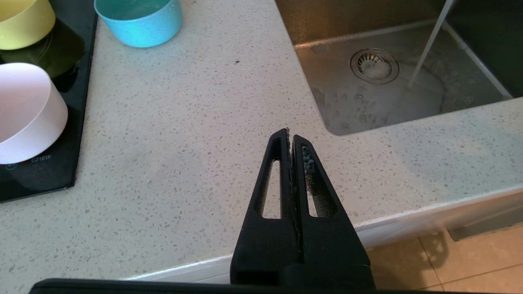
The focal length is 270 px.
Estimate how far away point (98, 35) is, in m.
0.404
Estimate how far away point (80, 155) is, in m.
0.310
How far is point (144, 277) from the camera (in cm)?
24.4
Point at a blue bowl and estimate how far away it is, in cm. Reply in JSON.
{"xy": [142, 21], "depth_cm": 34.3}
